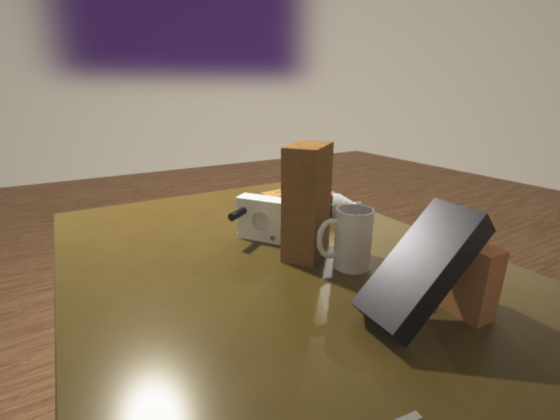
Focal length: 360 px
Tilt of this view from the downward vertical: 72°
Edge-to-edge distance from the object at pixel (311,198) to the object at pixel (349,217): 5 mm
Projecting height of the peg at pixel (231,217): 49 mm
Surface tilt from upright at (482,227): 1°
